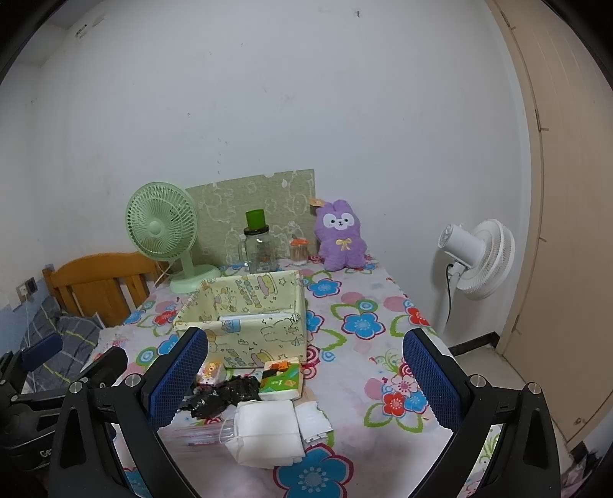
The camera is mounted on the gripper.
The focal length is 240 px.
Does a 9 inches opening suffice to grasp the purple plush across its width? Reply YES or NO.
YES
Estimate, in the real 3D scene, the distance from the white fan near (484, 253) to the purple plush near (337, 223).
19.4 inches
At what distance from the camera does the purple plush appear?
25.9 inches
What distance is the white fan from the camera at?
23.5 inches
